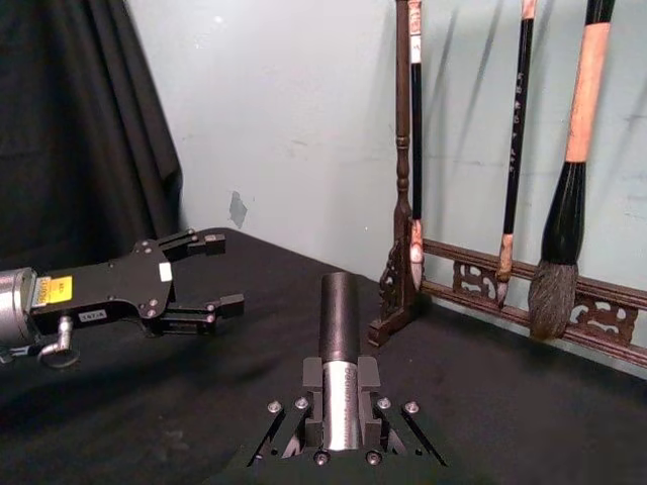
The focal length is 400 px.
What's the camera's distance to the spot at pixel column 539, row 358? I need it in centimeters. 37.2cm
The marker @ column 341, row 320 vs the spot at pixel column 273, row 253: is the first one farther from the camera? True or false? false
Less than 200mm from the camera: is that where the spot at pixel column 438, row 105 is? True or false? false
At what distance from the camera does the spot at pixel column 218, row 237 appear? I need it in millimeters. 362mm
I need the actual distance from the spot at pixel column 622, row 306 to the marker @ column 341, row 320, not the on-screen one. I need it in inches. 9.5in
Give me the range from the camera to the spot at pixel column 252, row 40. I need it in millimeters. 587mm
